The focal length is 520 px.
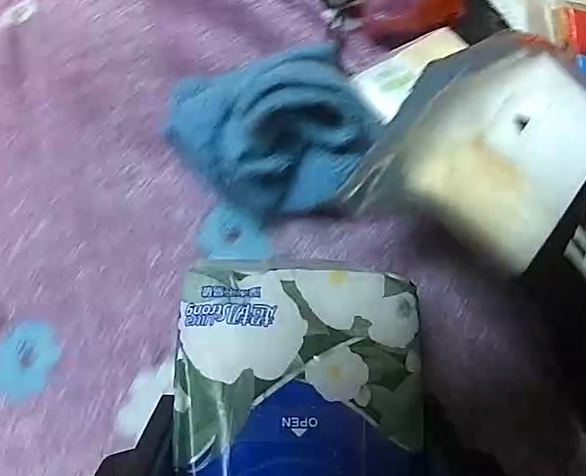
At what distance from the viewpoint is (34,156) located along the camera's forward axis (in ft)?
0.52

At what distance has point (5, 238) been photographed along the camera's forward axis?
5.67 inches

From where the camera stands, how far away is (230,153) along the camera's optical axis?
11.9 centimetres

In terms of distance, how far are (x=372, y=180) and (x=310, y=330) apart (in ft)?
0.11

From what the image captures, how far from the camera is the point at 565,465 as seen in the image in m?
0.12

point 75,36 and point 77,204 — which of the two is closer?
point 77,204

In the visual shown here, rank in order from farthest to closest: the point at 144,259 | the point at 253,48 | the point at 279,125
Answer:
the point at 253,48
the point at 144,259
the point at 279,125

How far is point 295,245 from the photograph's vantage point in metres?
0.15

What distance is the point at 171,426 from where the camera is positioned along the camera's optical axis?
101 mm

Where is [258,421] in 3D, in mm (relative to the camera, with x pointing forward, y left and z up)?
(97, 7, -36)

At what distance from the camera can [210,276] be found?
0.367ft

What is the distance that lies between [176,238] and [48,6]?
134 millimetres

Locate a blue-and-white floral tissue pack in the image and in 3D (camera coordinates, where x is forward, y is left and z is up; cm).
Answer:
(302, 430), at (9.7, -0.2, -3.8)

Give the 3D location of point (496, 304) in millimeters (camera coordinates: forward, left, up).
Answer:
(142, -59, -19)

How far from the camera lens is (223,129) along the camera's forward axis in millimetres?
120

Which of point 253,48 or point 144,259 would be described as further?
point 253,48

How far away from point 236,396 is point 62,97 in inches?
5.14

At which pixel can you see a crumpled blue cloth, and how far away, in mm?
(277, 137), 121 mm

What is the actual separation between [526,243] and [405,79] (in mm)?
76
